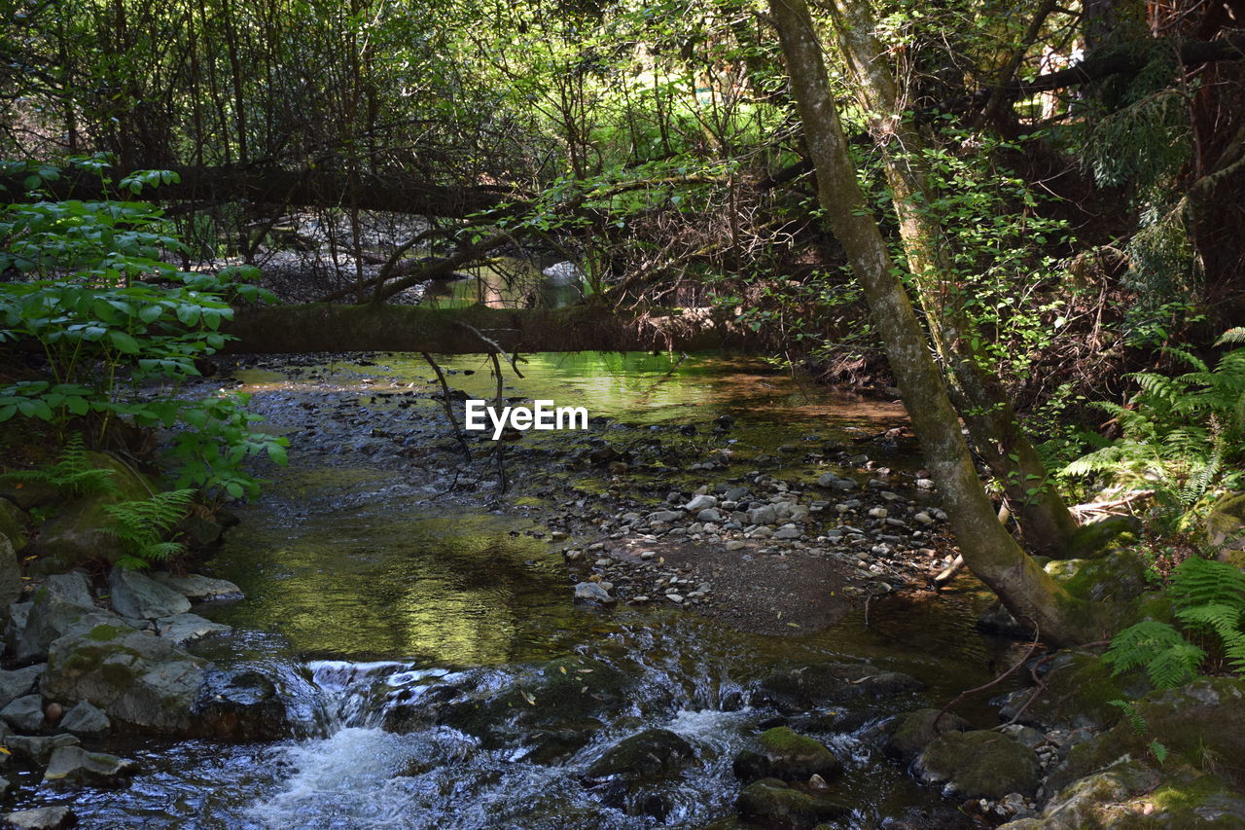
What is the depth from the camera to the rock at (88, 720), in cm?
500.4
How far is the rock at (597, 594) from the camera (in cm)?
676.6
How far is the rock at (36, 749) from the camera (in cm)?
467.6
